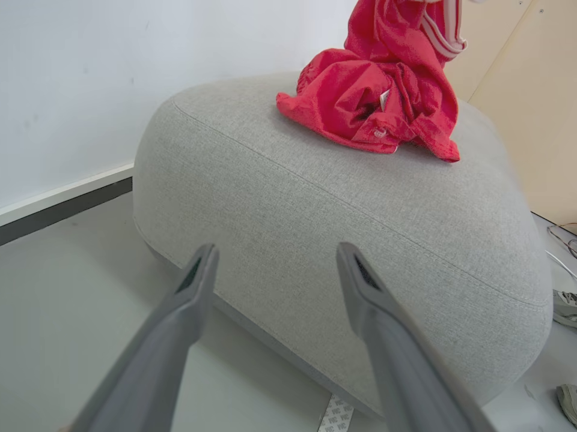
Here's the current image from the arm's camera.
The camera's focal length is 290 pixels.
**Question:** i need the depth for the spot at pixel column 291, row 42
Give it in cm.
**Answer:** 96.9 cm

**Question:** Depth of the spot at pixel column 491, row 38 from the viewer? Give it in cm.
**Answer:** 121.4 cm

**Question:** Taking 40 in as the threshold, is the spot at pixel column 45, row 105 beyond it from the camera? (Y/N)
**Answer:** N

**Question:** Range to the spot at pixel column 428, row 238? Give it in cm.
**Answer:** 30.0 cm

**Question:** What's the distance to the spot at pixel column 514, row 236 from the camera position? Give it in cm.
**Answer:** 33.2 cm

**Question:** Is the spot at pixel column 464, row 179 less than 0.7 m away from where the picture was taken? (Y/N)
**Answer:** Y

